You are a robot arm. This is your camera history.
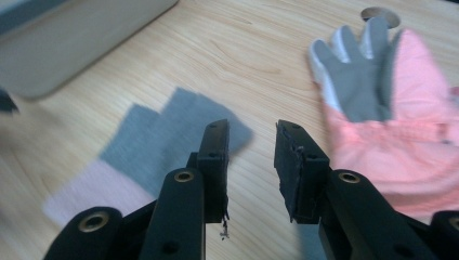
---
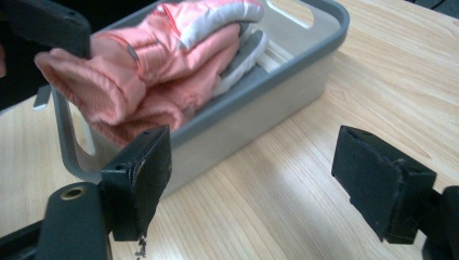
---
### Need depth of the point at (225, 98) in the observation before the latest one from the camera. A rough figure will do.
The depth is 248mm.

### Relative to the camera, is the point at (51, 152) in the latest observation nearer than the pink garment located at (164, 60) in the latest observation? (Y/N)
N

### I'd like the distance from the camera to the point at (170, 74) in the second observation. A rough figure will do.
Estimated at 186mm.

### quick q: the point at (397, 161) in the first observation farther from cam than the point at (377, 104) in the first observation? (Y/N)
N

